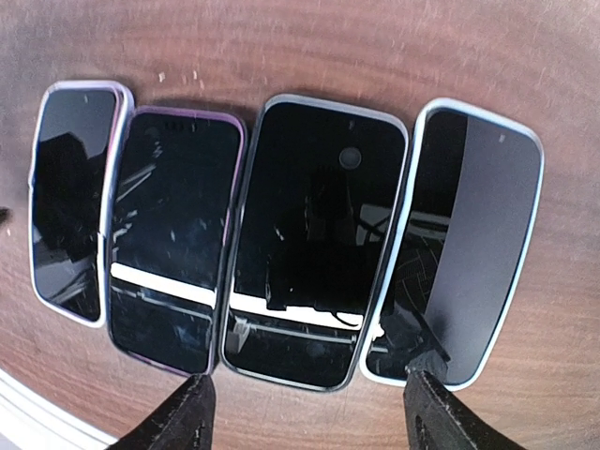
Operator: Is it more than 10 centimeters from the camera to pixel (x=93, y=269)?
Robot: Yes
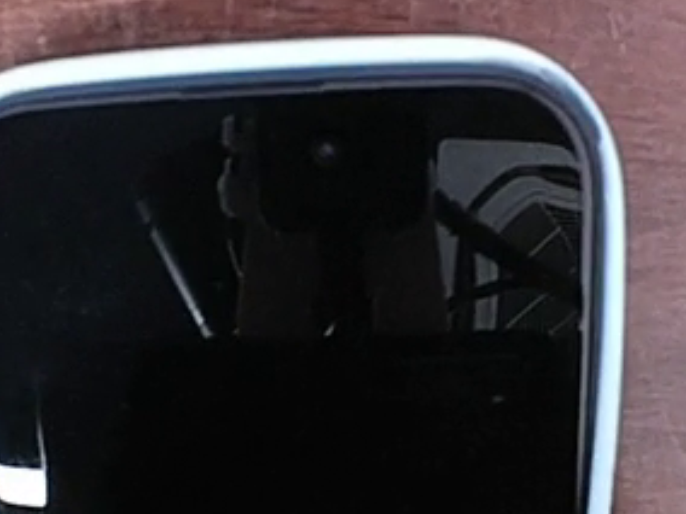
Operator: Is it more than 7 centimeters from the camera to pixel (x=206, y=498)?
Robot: Yes
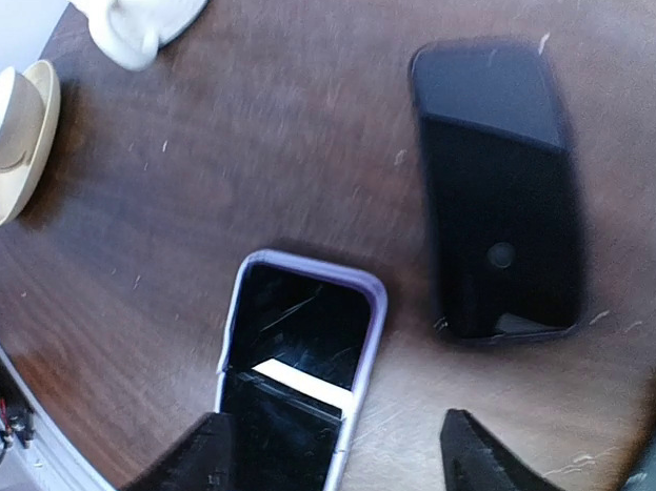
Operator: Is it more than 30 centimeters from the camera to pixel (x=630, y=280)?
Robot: No
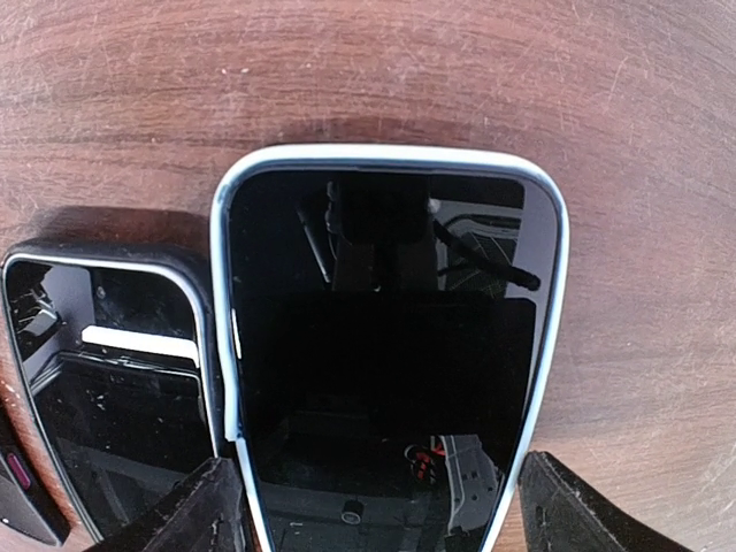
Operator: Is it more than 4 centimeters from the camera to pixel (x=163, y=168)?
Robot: Yes
